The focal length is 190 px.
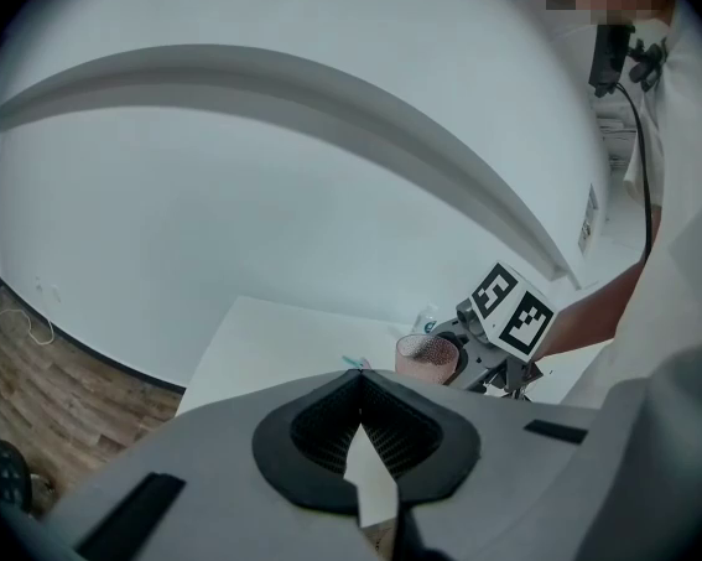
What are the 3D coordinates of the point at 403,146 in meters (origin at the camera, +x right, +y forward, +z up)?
(0.185, 0.584, 0.491)

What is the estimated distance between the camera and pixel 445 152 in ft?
1.90

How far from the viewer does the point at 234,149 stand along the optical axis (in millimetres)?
480

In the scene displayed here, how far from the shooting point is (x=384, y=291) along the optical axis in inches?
30.40

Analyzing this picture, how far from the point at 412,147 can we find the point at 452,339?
2.259ft

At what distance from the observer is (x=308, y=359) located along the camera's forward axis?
17.55 inches

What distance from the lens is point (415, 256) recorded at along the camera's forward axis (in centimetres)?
74.8

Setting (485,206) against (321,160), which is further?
(485,206)

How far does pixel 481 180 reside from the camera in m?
0.64

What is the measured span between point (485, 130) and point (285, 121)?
0.69m

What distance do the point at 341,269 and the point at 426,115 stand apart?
1.913 ft

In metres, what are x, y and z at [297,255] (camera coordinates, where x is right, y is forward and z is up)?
(-0.188, 0.646, 0.087)

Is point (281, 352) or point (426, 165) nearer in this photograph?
point (281, 352)

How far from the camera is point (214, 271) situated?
1.965ft

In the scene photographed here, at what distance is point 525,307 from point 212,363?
51.5 centimetres

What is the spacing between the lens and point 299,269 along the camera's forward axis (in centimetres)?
66.3

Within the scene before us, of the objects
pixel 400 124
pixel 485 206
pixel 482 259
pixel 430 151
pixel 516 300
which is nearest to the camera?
pixel 516 300

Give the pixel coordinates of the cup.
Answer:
(427, 357)
